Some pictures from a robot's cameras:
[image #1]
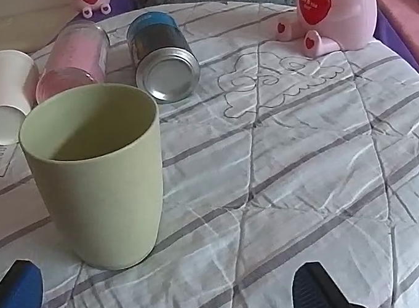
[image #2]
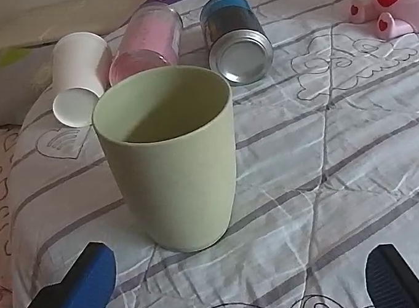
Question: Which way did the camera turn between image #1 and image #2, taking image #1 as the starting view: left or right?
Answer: Left

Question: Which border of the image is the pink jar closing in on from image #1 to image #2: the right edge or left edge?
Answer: Right edge

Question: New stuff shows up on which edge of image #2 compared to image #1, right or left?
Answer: Left

